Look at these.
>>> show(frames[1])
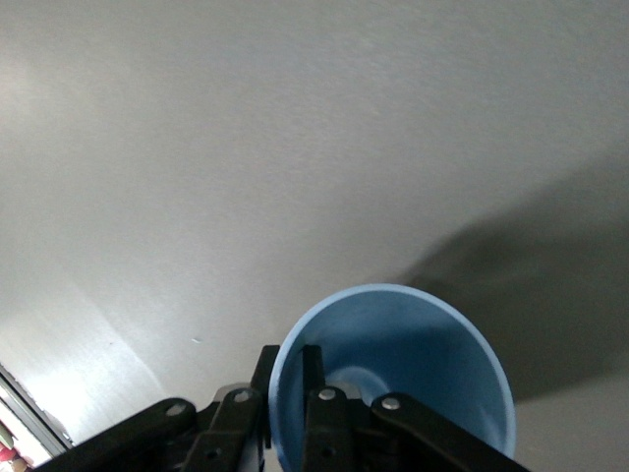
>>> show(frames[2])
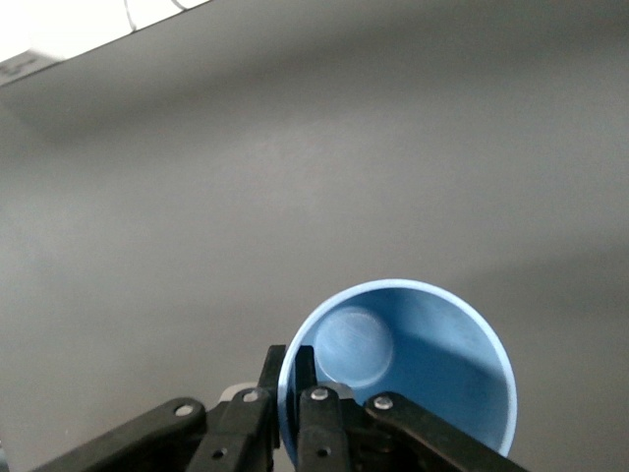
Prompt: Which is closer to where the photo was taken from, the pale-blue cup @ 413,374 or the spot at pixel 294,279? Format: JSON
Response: {"value": "pale-blue cup @ 413,374"}

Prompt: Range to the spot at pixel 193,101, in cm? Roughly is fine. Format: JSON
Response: {"value_cm": 57}

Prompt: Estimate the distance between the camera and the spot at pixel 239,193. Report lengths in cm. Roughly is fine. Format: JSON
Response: {"value_cm": 57}

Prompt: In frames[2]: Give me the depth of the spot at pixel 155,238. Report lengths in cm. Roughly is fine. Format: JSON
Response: {"value_cm": 63}

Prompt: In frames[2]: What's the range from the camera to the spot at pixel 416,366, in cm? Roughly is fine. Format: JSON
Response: {"value_cm": 19}

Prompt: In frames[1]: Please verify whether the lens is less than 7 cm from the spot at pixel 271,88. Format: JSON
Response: {"value": false}

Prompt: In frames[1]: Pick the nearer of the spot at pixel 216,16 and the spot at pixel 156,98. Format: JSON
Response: {"value": "spot at pixel 216,16"}

